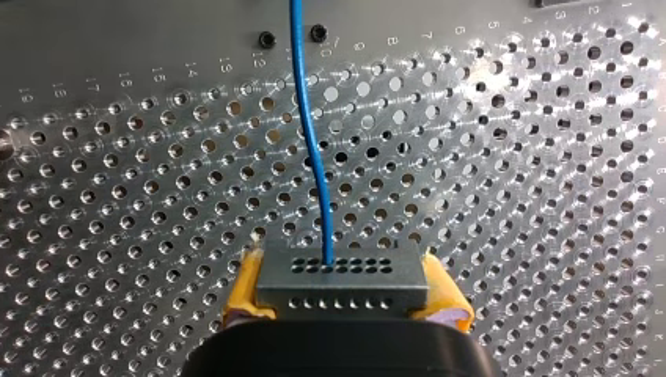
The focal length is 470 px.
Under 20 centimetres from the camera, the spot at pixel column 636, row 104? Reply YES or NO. NO.
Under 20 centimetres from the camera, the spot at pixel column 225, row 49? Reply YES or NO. NO.
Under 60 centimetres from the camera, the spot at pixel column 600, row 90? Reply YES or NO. YES.
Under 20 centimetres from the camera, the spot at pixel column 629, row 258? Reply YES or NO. NO.
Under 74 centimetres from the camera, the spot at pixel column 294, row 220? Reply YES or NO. YES.
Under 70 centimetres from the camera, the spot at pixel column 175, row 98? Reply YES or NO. YES.
